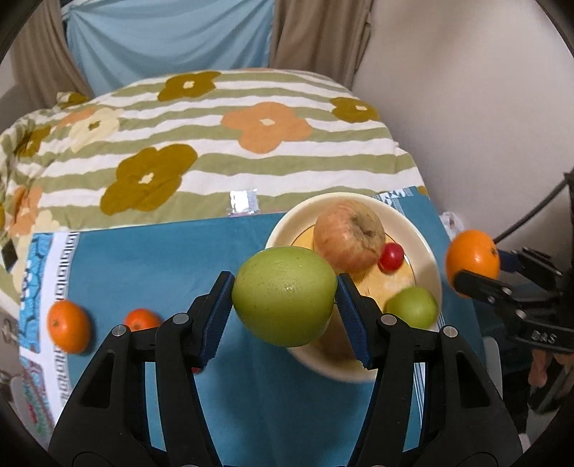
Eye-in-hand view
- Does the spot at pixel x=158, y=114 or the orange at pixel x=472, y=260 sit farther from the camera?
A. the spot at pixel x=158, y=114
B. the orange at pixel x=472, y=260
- A
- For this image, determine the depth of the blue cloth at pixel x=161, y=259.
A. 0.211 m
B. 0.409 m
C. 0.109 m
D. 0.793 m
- A
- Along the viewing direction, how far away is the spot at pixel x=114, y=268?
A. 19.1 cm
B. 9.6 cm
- A
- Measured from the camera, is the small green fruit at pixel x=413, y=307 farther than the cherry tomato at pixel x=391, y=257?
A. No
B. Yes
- A
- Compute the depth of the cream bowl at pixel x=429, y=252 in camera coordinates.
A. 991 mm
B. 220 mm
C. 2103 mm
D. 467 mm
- B
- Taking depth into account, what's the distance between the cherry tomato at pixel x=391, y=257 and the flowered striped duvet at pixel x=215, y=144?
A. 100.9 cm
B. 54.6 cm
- B
